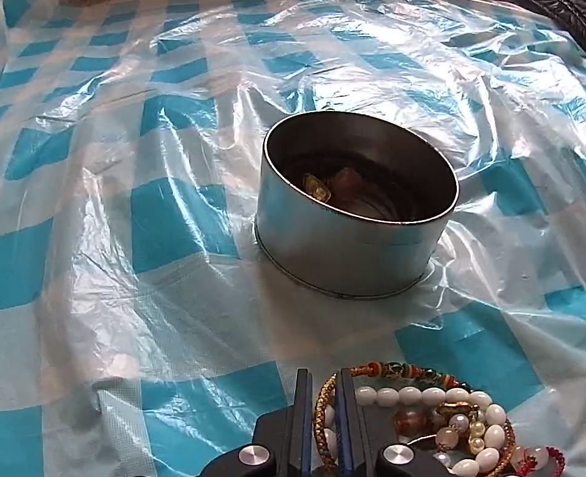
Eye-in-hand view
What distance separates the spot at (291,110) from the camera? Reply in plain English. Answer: About 10.9 inches.
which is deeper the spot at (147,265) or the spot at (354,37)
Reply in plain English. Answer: The farther one is the spot at (354,37).
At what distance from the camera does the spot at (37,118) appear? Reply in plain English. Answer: The camera is 10.1 inches from the spot at (37,118).
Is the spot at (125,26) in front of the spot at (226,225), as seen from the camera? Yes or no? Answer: No.
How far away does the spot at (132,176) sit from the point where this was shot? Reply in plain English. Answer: I'd estimate 8.1 inches.
